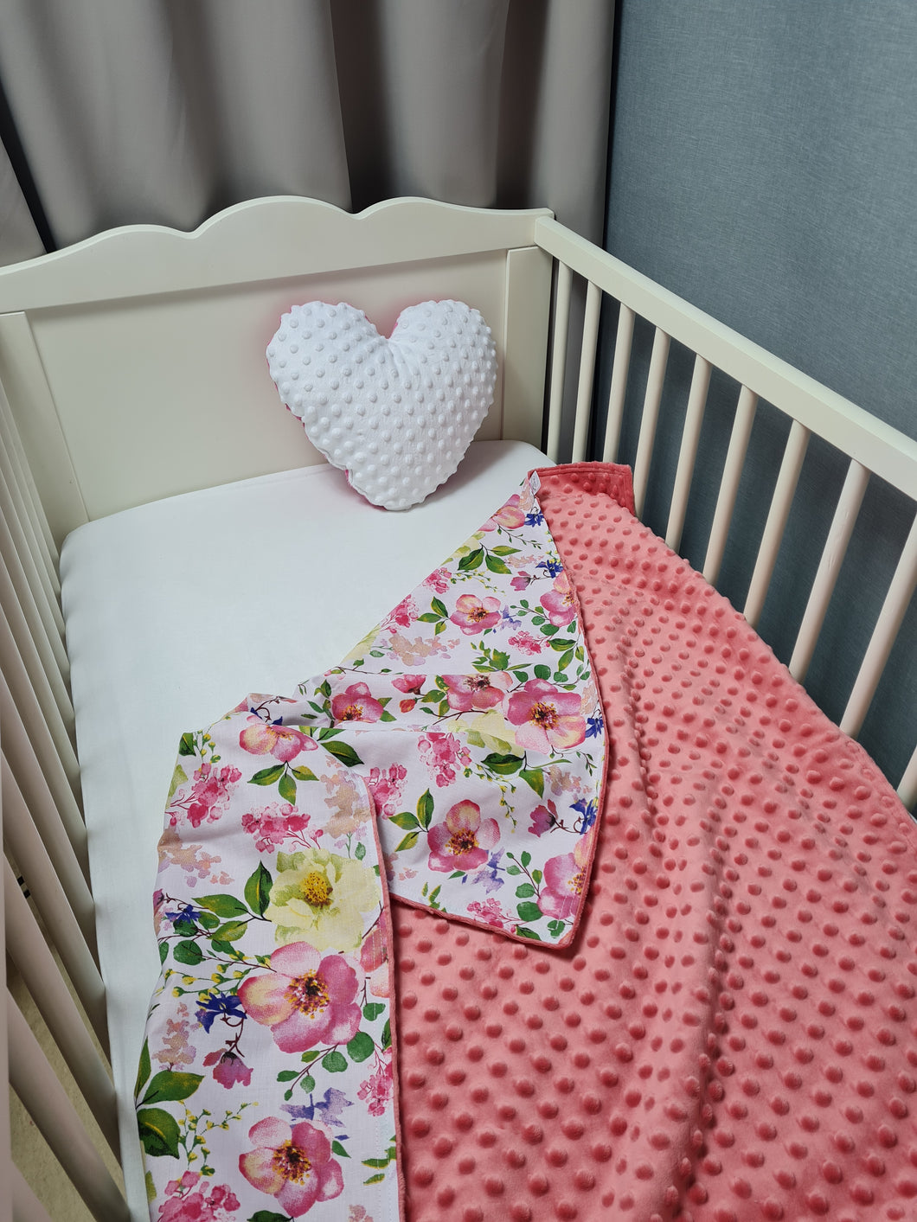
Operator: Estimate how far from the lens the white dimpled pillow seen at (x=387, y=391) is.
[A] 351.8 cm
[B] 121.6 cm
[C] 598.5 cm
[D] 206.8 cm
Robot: B
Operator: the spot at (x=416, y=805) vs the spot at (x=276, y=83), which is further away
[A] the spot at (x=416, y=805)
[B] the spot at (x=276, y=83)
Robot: B
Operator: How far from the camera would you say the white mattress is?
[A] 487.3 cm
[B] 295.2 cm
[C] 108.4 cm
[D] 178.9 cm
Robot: C
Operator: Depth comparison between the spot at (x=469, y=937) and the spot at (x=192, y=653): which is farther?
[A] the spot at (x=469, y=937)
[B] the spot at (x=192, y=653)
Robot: B
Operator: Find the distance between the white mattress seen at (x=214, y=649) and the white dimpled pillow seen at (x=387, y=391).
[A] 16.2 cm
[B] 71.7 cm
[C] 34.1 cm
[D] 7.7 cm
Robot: C
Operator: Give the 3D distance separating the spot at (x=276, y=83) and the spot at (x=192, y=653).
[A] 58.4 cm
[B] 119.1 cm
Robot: A
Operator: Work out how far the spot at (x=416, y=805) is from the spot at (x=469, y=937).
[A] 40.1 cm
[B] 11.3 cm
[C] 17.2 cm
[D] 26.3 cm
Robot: B
